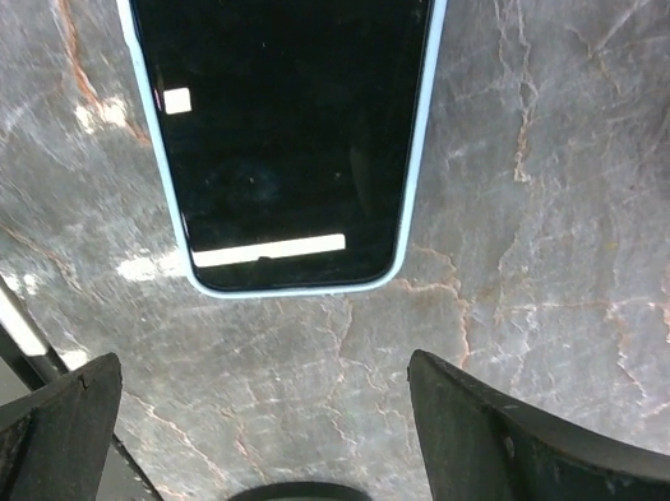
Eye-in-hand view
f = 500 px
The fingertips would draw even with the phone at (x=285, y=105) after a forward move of 44 mm.
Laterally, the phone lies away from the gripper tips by 6 mm right.
